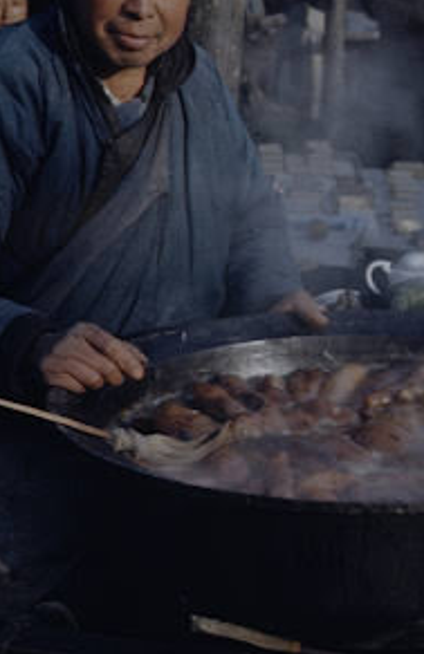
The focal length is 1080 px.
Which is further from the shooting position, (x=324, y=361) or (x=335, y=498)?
(x=324, y=361)

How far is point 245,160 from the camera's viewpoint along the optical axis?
119 inches

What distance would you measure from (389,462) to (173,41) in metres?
1.15

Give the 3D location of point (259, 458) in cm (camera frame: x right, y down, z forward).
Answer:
(9, 25, 213)

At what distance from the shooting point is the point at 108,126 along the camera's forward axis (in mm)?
2620

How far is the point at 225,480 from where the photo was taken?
6.74 feet

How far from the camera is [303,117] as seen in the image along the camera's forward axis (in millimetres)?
12690

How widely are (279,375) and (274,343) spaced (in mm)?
77

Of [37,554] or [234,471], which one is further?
[37,554]

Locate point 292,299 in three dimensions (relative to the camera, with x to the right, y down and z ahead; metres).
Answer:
(0.20, -0.07, 2.75)

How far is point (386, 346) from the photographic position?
2.75 meters

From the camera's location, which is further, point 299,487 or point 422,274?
point 422,274

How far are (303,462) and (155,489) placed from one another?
38cm

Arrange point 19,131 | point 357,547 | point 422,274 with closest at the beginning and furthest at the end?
point 357,547 → point 19,131 → point 422,274

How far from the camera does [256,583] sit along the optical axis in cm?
192

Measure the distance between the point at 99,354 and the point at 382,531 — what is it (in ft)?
2.16

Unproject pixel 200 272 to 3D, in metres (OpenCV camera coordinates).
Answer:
(-0.03, -0.15, 2.94)

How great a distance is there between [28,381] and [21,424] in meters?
0.49

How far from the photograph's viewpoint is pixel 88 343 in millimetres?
2156

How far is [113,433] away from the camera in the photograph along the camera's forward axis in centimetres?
203

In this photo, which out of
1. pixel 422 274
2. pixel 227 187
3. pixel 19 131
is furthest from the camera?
pixel 422 274

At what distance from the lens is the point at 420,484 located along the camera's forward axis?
2087 mm

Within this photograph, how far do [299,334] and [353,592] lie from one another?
0.91m
